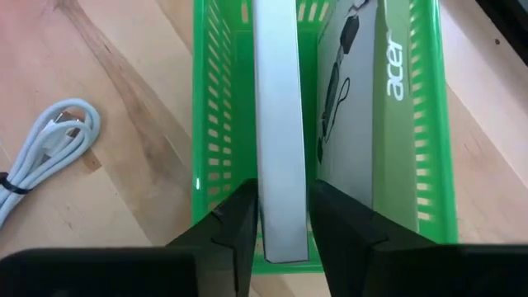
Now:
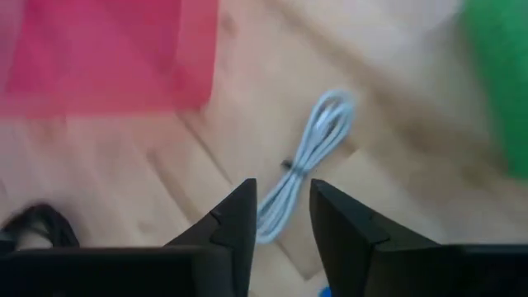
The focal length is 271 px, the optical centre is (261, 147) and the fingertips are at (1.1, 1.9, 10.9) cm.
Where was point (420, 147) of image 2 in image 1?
[164, 172]
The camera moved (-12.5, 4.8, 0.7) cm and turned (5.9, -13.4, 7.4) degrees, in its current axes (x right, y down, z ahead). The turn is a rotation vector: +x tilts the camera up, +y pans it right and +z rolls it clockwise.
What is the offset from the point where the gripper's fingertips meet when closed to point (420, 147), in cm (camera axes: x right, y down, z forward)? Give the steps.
In image 1: (164, 172)
Lens distortion: small
With the camera's turn undone = (164, 172) rotated by (-5.9, 13.4, -7.4) degrees = (236, 206)
Parallax in x = 236 - 420 = -184 px
Pixels from centre = 236 - 261 = -25 px
Depth = (focal length * move right - pixels from centre * move ahead) / parallax = (271 * (-12.5) - (-25) * 0.7) / (-184) = (-3387.5 - (-17.5)) / (-184) = -3370 / (-184) = 18.3 cm
Right of the camera = (x - centre x) * depth / focal length = (420 - 261) * 18.3 / 271 = 10.7 cm
Down from the camera = (y - centre y) * depth / focal length = (147 - 147) * 18.3 / 271 = 0.0 cm
Offset = (right, down, depth) - fingertips = (10.7, 0.0, 18.3) - (1.1, 1.9, 10.9) = (9.6, -1.9, 7.4) cm
If I closed now, would that point be between the fingertips? no
